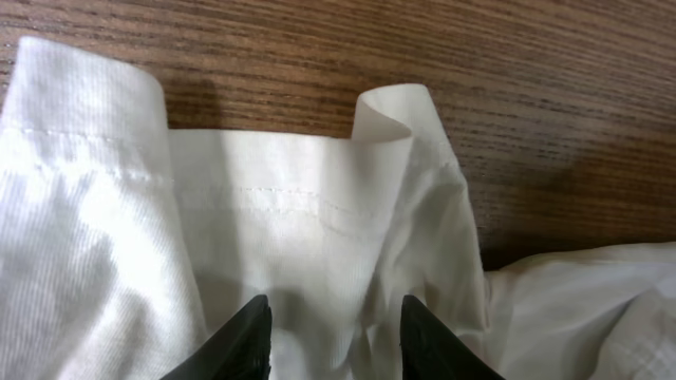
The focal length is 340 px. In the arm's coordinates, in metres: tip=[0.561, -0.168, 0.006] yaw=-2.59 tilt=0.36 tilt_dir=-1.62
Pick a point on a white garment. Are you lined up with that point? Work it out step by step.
White garment: pixel (165, 222)
Where the gripper would land: (332, 303)
Gap right in the image ≈ -0.044 m
Gap up in the image ≈ 0.026 m
Image right, in the arm's axes = (cos(yaw), sin(yaw)) = (cos(-2.59), sin(-2.59)) = (-0.852, -0.524)
Image up, in the arm's axes = (-sin(yaw), cos(yaw)) = (0.524, -0.852)
Move = gap right * image right + gap up * image up = -0.044 * (-0.852, -0.524) + 0.026 * (0.524, -0.852) = (0.051, 0.001) m
Goal = tip + move = (0.561, -0.168) + (0.051, 0.001) = (0.612, -0.167) m
Distance to move = sqrt(0.051^2 + 0.001^2) = 0.051 m
Lined up (within 0.02 m)? 0.051 >= 0.02, so no
